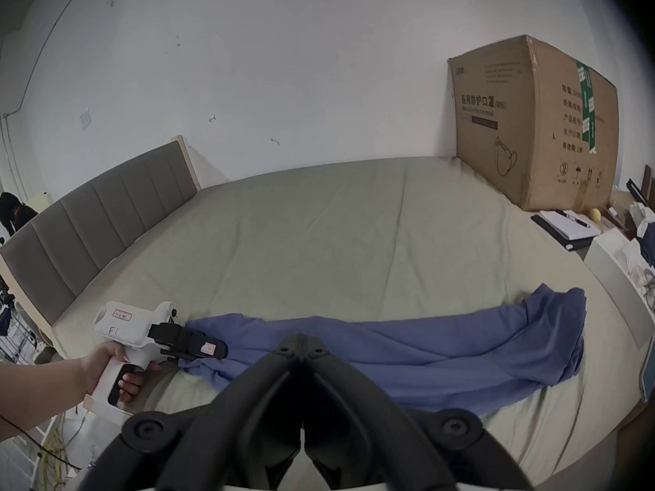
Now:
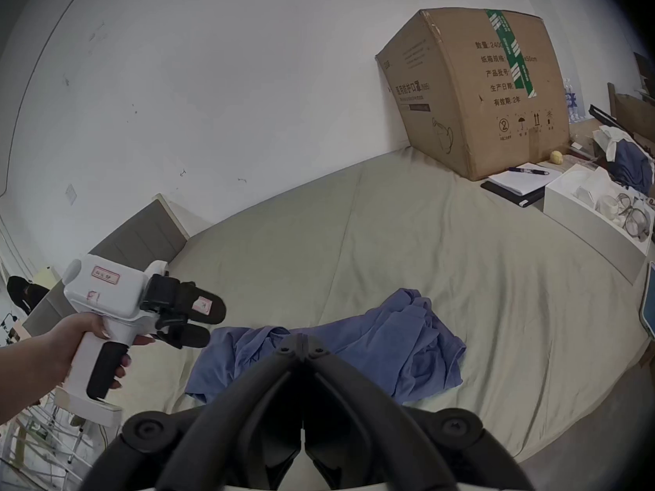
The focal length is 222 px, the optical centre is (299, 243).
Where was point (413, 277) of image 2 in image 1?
[475, 289]
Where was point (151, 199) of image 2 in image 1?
[170, 139]
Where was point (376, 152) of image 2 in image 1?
[421, 152]
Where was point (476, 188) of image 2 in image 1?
[527, 218]
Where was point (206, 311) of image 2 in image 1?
moved
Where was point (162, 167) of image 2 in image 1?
[191, 107]
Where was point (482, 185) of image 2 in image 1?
[532, 217]
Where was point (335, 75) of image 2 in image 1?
[403, 63]
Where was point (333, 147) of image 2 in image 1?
[381, 134]
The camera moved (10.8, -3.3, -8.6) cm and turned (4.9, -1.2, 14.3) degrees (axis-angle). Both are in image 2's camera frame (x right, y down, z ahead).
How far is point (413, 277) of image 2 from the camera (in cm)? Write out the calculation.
Match in image 1: (475, 289)
Lens distortion: too large to triangulate
Estimated depth ≈ 35.8 cm
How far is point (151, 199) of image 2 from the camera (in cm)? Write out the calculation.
Match in image 1: (170, 139)
Lens distortion: too large to triangulate
Estimated depth ≈ 135.8 cm
